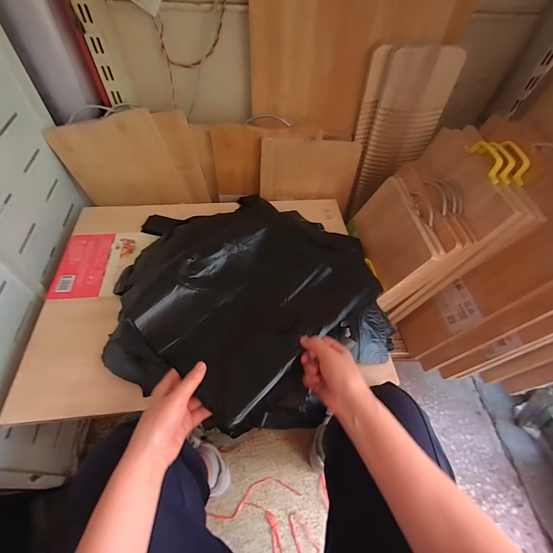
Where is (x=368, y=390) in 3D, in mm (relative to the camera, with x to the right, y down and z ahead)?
(115, 143, 371)

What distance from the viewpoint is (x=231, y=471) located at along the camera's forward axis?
2.490 ft

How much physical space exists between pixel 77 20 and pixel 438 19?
2.313ft

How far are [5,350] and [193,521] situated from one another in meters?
0.46

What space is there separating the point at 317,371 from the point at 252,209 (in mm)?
415

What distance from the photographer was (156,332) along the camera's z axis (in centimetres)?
47.2

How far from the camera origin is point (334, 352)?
15.81 inches

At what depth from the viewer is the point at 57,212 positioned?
2.391 feet

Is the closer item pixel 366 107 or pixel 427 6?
pixel 427 6

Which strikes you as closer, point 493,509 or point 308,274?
point 308,274

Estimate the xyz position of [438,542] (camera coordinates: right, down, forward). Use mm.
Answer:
(155, 255, 284)

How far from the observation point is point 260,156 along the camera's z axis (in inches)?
29.62

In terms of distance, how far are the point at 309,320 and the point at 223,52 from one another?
2.069 feet

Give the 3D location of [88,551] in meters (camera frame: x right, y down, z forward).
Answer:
(-0.176, 0.257, 0.277)

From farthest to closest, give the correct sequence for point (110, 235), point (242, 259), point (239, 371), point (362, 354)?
point (110, 235), point (242, 259), point (362, 354), point (239, 371)

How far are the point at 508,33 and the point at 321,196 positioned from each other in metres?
0.53

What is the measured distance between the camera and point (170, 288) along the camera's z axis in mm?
512

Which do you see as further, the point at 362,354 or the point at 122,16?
the point at 122,16

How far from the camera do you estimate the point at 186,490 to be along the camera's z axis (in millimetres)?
401

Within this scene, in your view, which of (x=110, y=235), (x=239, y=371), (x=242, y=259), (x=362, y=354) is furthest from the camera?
(x=110, y=235)

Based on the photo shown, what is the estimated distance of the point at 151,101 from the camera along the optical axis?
0.77 metres

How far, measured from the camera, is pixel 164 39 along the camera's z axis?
64.0 cm
